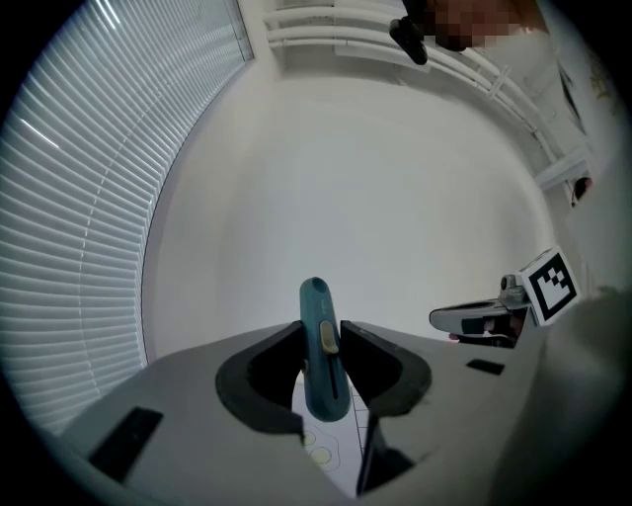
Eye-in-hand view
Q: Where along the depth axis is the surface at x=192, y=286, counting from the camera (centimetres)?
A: 37.8 cm
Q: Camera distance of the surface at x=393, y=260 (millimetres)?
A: 492 mm
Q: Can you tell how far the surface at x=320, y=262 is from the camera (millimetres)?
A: 504 mm
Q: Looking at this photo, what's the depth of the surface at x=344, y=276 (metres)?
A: 0.492 m
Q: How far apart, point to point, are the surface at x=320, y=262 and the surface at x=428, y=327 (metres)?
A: 0.470 m
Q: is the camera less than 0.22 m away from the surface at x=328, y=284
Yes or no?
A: No
